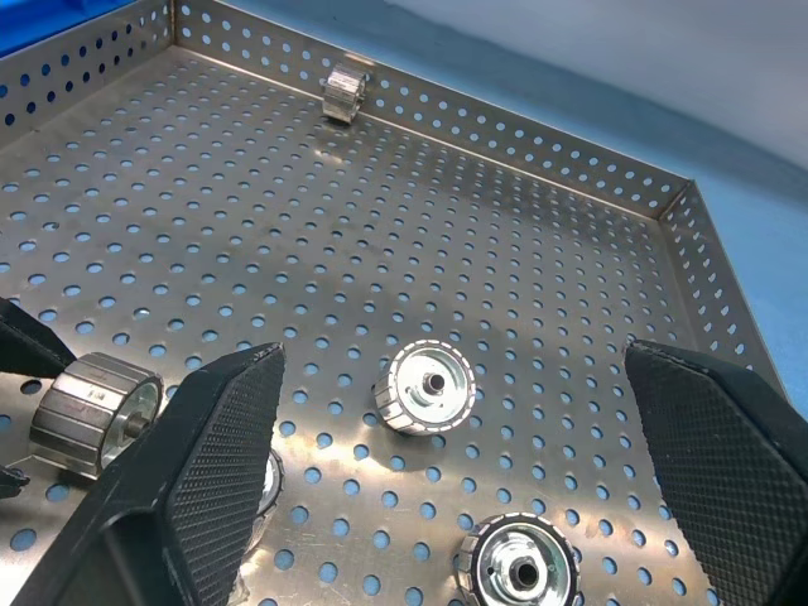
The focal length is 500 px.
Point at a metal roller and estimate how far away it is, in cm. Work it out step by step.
Location: (99, 404)
Edges: (73, 471), (117, 358)
Size in the image = sqrt((117 - 73)**2 + (471 - 358)**2) = 121 px
Actual size ~ 3.6 cm
Depth = focal length * actual size / size in the image = 500 * 3.6 / 121 = 14.9 cm
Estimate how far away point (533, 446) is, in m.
0.233
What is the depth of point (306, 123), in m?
0.359
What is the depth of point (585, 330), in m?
0.298
